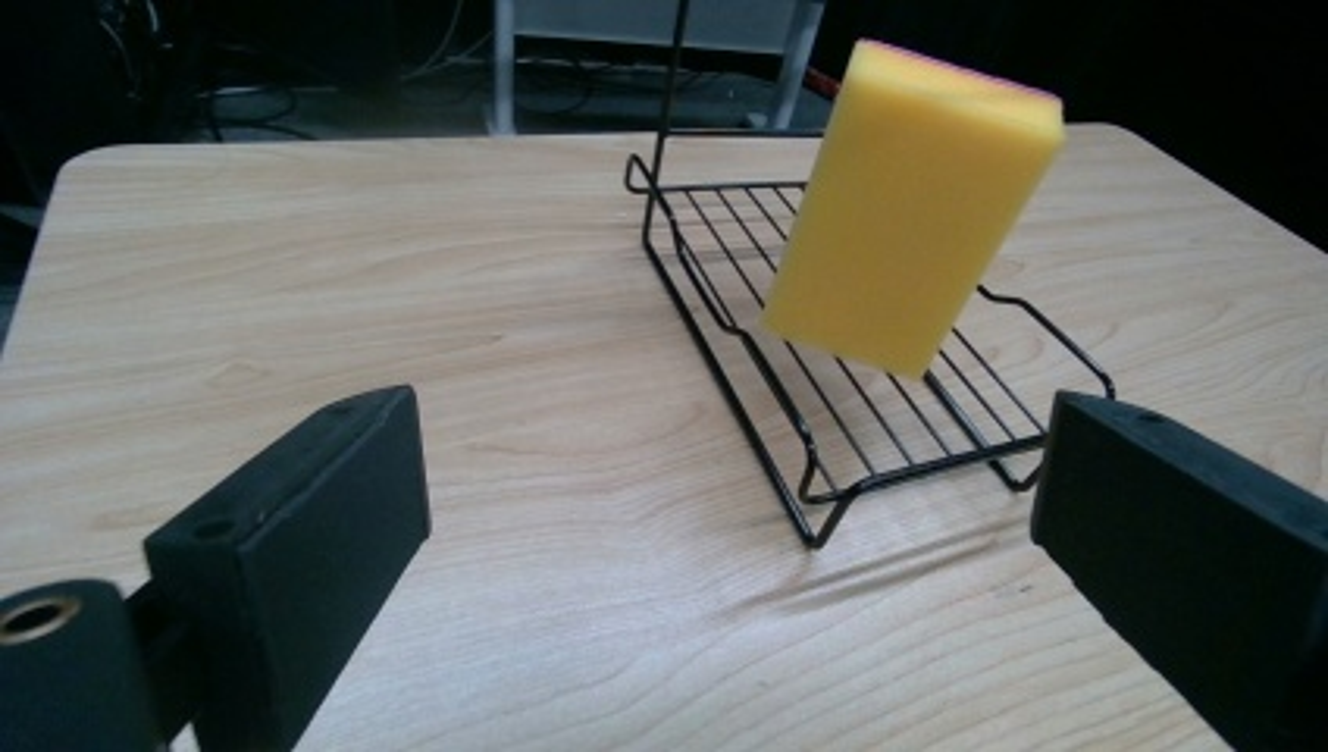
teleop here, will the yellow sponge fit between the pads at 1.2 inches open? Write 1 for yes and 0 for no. 0
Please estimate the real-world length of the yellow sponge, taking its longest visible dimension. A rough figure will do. about 4 inches
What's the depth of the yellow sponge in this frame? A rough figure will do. about 8 inches
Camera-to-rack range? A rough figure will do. about 12 inches
